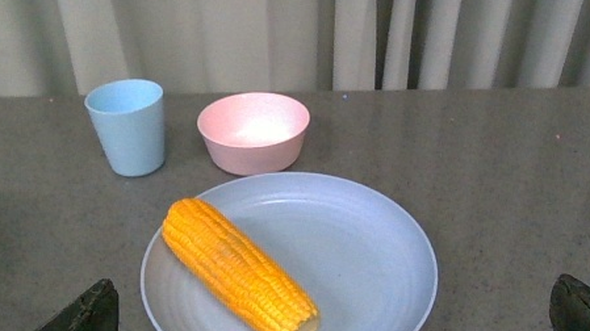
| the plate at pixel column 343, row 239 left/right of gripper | Right |
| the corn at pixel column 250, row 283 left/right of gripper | Left |
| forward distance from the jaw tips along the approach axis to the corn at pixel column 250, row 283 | 20.1cm |
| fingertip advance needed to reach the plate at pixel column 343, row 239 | 29.1cm |
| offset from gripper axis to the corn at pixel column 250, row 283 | 3.6cm left, then 17.8cm down |
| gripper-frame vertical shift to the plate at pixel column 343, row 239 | 20.8cm down |
